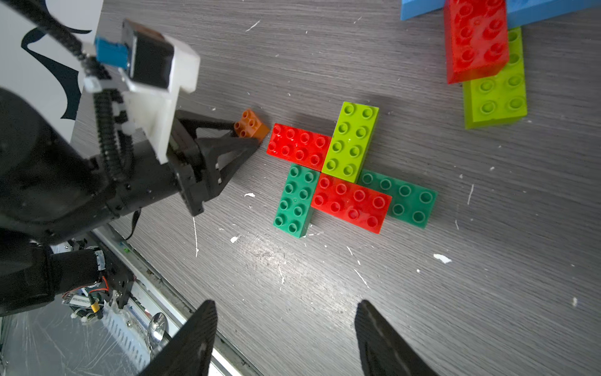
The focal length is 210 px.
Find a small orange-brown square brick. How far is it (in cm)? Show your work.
Pixel: (250, 125)
Edges: (240, 119), (264, 137)
Span in pixels = √((264 - 240)² + (137 - 119)²) = 30 px
Actual span ≈ 3.6 cm
Distance from the camera = focal length · actual span / span in pixels = 210 · 3.6 / 30 = 25.2 cm
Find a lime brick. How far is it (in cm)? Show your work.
Pixel: (353, 141)
Edges: (333, 135), (368, 146)
Span in pixels = √((368 - 333)² + (146 - 135)²) = 37 px
Actual span ≈ 3.2 cm
Distance from the camera = focal length · actual span / span in pixels = 210 · 3.2 / 37 = 18.2 cm
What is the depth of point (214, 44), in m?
0.322
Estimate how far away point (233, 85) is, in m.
0.301
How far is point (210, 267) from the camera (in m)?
0.303
